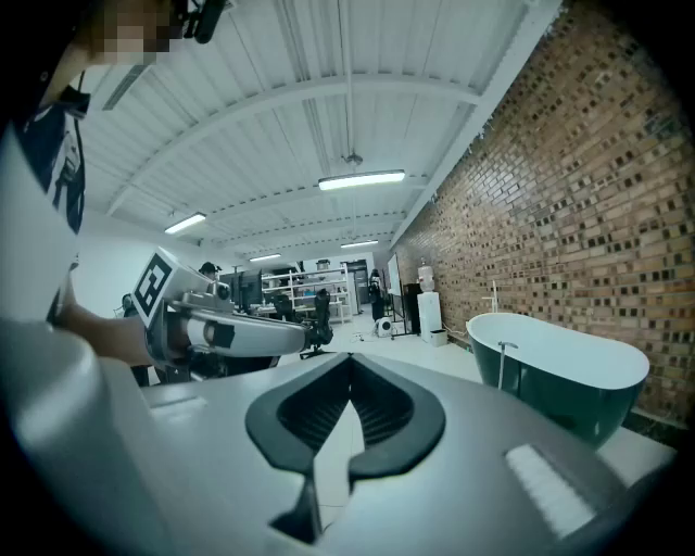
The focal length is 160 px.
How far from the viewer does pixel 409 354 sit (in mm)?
2216

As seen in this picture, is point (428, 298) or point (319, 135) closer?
point (319, 135)

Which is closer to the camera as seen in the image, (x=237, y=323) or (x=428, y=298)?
(x=237, y=323)

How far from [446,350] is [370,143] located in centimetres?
306.0

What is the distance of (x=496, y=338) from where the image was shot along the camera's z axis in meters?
1.065

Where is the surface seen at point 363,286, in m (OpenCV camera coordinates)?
(0.394, 0.317, 5.319)

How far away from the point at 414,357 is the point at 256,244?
5.149 meters

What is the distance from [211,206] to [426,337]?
4.716m

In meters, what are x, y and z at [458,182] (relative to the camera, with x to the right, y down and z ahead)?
(1.350, -1.175, 1.680)

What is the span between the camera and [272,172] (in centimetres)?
209.1

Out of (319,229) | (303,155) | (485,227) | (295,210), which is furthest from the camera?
(319,229)

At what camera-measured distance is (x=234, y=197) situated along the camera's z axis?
245.4 cm

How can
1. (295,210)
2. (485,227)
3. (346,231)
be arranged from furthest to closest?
(346,231)
(295,210)
(485,227)

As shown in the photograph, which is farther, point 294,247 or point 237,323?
point 294,247

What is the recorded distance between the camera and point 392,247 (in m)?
5.145

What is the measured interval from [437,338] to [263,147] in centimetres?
362.3

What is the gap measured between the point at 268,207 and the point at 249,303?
1902 mm

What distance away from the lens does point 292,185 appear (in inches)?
98.23

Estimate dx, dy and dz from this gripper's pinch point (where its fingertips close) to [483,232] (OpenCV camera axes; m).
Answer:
(1.439, -0.524, 1.354)

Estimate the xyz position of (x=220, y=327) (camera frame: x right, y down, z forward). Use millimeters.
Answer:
(-112, 44, 117)

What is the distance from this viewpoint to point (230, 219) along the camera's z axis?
313.5cm

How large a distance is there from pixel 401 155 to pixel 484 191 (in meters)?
1.313

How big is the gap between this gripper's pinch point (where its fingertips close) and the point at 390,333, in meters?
3.421

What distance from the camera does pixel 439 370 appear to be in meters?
1.593

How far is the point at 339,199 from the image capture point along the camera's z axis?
122.78 inches

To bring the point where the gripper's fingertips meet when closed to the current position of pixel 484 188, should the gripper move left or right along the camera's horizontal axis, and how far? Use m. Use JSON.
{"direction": "right", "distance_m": 1.378}

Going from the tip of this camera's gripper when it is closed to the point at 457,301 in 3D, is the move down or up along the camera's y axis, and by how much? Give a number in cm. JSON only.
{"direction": "down", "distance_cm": 31.3}
